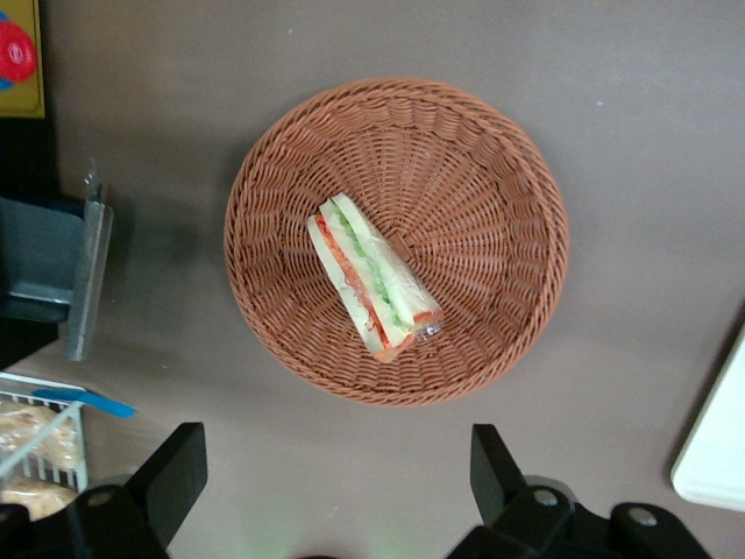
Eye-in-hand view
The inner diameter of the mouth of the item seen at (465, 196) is 27.2cm.
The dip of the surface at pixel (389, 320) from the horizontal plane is 38°.
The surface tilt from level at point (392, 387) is 64°.
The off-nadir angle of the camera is 22°.
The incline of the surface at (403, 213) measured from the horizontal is 3°.
